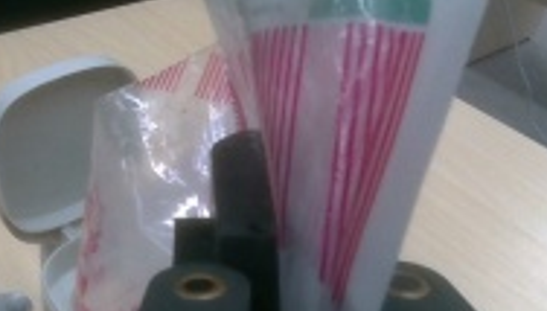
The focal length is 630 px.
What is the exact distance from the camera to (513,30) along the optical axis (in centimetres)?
208.8

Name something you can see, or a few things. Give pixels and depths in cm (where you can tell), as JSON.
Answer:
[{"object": "bag", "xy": [344, 79]}, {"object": "tub", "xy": [56, 149], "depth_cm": 26.4}]

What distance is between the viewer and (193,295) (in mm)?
72

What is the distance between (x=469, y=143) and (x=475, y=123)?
0.037m

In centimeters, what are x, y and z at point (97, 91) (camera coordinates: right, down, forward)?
(-7.5, -2.7, 26.3)

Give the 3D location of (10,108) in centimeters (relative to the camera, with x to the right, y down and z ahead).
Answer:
(-10.1, -1.8, 23.3)

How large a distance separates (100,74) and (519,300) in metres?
0.321

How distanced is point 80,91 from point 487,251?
1.080 ft

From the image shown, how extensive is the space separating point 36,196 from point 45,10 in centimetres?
48.3

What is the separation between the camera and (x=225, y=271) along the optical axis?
2.96 inches

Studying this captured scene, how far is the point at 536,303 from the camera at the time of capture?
1.437 feet

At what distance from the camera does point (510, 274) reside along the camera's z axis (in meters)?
0.455

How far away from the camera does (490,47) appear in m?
2.056

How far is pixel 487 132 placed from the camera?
0.597 metres

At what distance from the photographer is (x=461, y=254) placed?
1.522ft
